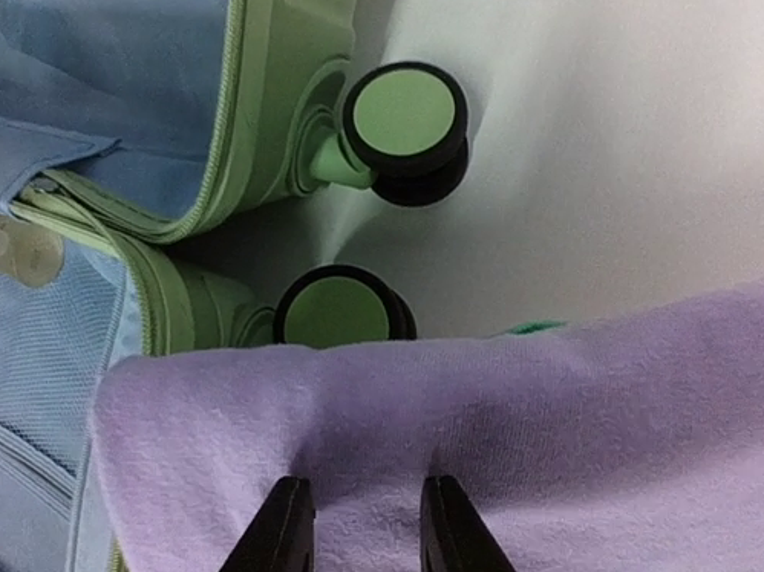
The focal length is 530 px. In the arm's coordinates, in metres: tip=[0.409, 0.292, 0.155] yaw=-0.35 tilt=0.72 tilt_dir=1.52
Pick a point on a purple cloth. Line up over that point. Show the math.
Purple cloth: pixel (680, 448)
Going straight down, the gripper lands at: (369, 498)
Gap right in the picture ~ 0.067 m
Gap up in the picture ~ 0.002 m
Picture right, in the arm's axes = (cos(yaw), sin(yaw)) = (cos(-0.35), sin(-0.35)) = (0.939, -0.343)
Picture up, in the arm's axes = (-sin(yaw), cos(yaw)) = (0.343, 0.939)
Move = gap right * picture right + gap up * picture up = 0.067 * (0.939, -0.343) + 0.002 * (0.343, 0.939) = (0.064, -0.021) m
Goal = tip + move = (0.409, 0.292) + (0.064, -0.021) = (0.473, 0.271) m
Length of the move = sqrt(0.064**2 + (-0.021)**2) = 0.067 m
Lined up before the move (within 0.02 m)? 0.067 >= 0.02, so no
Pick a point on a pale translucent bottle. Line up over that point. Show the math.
Pale translucent bottle: pixel (20, 250)
Going straight down, the gripper lands at: (369, 498)
Gap right in the picture ~ -0.267 m
Gap up in the picture ~ 0.086 m
Picture right, in the arm's axes = (cos(yaw), sin(yaw)) = (cos(-0.35), sin(-0.35)) = (0.939, -0.343)
Picture up, in the arm's axes = (-sin(yaw), cos(yaw)) = (0.343, 0.939)
Move = gap right * picture right + gap up * picture up = -0.267 * (0.939, -0.343) + 0.086 * (0.343, 0.939) = (-0.221, 0.172) m
Goal = tip + move = (0.409, 0.292) + (-0.221, 0.172) = (0.188, 0.464) m
Length of the move = sqrt((-0.221)**2 + 0.172**2) = 0.280 m
Lined up before the move (within 0.02 m)? 0.280 >= 0.02, so no
